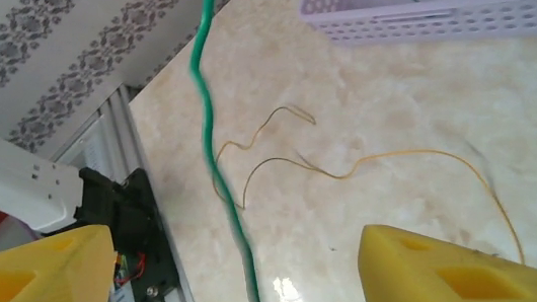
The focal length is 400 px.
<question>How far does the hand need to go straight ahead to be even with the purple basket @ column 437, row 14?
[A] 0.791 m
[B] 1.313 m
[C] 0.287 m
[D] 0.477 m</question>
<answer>[C]</answer>
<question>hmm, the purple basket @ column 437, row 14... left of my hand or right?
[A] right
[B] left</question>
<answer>[A]</answer>
